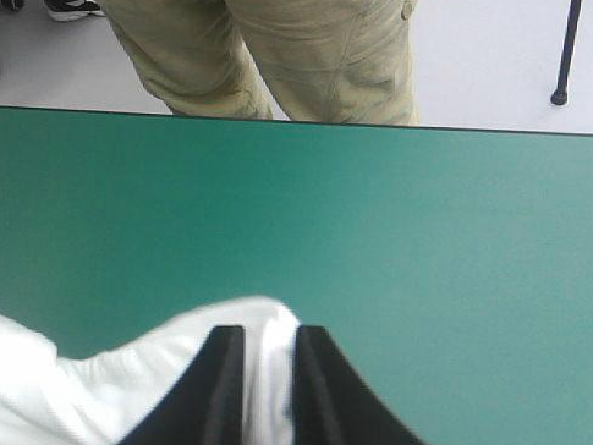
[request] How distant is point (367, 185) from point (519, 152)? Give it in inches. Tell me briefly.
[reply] Close to 3.4 in.
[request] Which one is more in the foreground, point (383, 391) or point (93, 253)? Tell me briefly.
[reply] point (383, 391)
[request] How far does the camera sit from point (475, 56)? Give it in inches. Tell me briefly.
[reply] About 52.7 in.
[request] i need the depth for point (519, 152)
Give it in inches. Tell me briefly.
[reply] I'd estimate 13.9 in.
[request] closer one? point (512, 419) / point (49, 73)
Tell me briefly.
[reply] Pretty sure it's point (512, 419).
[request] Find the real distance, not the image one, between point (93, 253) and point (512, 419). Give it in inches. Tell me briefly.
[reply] Looks like 9.4 in.
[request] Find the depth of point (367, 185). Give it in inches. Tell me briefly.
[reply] Approximately 13.9 in.
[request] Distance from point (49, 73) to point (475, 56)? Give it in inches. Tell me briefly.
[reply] My estimate is 42.6 in.
